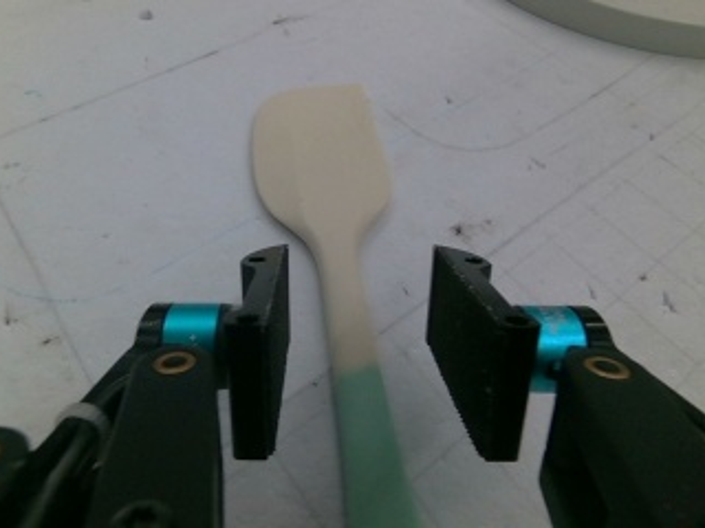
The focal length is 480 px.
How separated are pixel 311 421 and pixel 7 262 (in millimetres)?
93

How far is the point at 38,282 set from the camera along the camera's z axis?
121mm

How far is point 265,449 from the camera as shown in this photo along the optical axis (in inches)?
2.97

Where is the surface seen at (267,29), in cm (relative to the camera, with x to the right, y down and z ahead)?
(-3.5, -9.7, 19.5)

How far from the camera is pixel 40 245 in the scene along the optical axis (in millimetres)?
127

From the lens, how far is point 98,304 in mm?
119

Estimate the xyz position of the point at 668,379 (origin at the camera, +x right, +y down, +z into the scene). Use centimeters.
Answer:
(7.9, 2.9, 12.6)

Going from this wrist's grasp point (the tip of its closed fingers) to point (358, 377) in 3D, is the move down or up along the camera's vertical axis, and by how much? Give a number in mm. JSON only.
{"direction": "down", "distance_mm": 20}

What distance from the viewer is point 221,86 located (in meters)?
0.173

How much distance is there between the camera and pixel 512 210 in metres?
0.153

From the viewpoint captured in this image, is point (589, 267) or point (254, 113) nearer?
point (589, 267)

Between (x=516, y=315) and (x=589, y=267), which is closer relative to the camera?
(x=516, y=315)

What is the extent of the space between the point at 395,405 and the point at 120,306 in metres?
0.074

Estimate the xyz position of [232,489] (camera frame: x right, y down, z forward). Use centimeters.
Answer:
(-2.6, 4.8, 10.0)

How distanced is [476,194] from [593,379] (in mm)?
96

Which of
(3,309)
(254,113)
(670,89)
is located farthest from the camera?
(670,89)

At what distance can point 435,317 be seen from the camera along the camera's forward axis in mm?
105

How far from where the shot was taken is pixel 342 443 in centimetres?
10.7

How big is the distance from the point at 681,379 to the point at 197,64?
0.184 m

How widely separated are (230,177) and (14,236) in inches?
2.52

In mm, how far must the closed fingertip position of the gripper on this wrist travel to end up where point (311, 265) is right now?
24

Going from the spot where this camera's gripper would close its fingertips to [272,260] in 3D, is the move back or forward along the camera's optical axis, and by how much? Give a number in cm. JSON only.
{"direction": "back", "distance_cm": 2.0}

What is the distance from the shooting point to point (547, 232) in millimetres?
149

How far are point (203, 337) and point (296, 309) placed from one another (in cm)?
5.1

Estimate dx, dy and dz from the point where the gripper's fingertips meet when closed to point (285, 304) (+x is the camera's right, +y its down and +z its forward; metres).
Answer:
(-0.014, 0.001, -0.018)

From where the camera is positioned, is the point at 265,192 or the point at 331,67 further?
the point at 331,67

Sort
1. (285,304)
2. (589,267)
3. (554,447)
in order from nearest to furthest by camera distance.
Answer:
1. (554,447)
2. (285,304)
3. (589,267)
